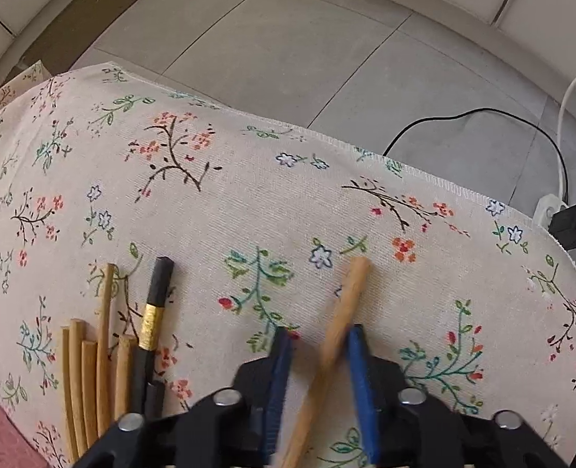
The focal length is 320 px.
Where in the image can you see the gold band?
(149, 325)

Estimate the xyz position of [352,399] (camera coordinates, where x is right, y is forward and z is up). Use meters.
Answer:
(0.025, 0.116, -0.067)

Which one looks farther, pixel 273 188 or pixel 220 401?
pixel 273 188

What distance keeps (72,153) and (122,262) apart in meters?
0.09

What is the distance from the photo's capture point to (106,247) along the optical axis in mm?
143

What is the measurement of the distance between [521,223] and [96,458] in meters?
0.20

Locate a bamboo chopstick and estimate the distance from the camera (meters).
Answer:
(349, 297), 0.121 meters

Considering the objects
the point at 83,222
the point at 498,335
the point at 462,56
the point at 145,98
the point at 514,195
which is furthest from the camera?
the point at 462,56

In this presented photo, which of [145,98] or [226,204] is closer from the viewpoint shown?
[226,204]

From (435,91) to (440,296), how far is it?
1.406 feet

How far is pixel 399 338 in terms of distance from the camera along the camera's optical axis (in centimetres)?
11.8

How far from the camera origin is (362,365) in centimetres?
9.0

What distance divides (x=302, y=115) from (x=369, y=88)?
11.1cm

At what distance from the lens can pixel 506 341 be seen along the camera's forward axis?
111mm

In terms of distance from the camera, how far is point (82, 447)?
11.7 centimetres

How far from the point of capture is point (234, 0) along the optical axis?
1.708ft

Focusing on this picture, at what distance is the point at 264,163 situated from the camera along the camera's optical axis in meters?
0.14

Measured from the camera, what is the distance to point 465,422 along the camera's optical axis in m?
0.06

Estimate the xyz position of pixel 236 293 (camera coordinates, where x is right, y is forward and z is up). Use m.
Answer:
(-0.022, 0.130, -0.024)
